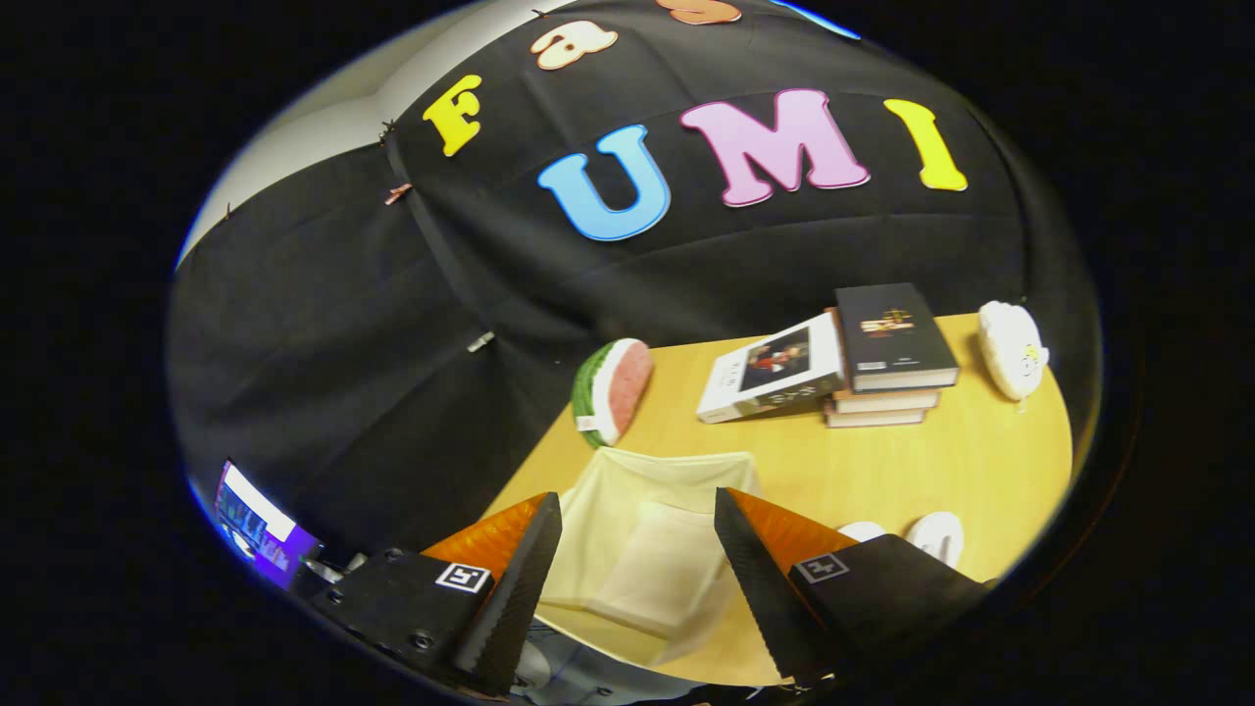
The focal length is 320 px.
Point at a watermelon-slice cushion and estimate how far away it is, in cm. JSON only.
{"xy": [613, 390], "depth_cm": 61.4}
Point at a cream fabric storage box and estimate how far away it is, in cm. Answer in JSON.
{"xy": [652, 529], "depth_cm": 39.9}
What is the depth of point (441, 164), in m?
0.67
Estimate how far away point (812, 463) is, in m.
0.40
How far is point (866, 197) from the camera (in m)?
0.47
